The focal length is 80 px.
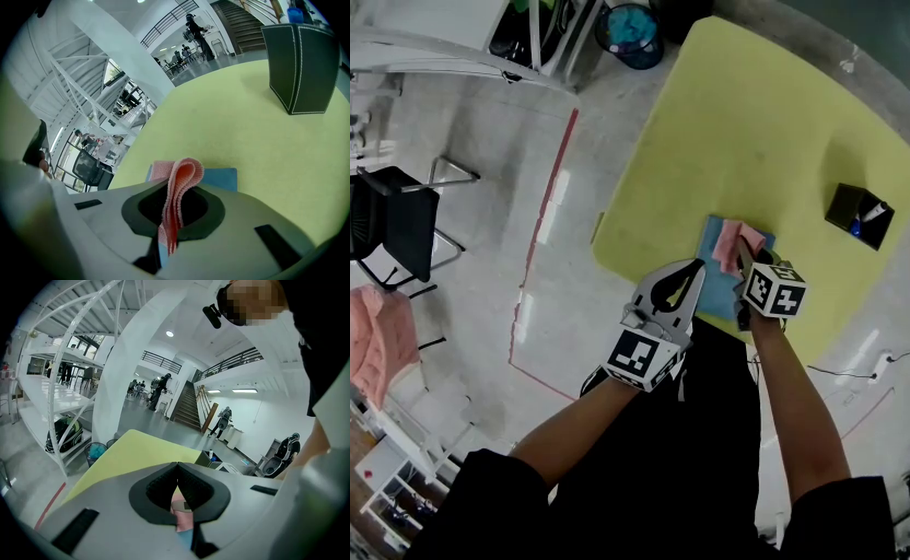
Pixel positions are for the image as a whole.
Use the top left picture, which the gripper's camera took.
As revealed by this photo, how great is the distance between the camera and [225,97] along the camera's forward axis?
0.504ft

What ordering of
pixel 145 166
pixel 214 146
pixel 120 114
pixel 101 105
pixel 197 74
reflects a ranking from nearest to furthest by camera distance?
pixel 214 146 < pixel 145 166 < pixel 101 105 < pixel 197 74 < pixel 120 114

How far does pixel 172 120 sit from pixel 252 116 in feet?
0.587

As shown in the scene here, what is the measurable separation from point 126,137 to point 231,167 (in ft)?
9.071

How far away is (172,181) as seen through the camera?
8.1 centimetres

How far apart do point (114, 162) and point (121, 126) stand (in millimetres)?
2430

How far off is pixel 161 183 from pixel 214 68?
2244 millimetres

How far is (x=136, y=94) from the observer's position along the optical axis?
3.324 m

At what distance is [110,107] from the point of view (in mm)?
1424

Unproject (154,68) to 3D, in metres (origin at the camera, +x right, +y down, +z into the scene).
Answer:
(-0.217, -0.723, 0.701)

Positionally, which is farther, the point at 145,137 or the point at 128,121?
the point at 128,121

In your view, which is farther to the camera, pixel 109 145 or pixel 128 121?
pixel 109 145

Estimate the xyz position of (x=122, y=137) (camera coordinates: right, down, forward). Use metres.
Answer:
(-1.899, 0.001, 2.670)

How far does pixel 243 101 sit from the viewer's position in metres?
0.122

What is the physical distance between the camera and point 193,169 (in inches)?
3.29

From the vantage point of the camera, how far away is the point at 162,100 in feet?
2.896

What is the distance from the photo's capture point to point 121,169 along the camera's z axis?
256 millimetres
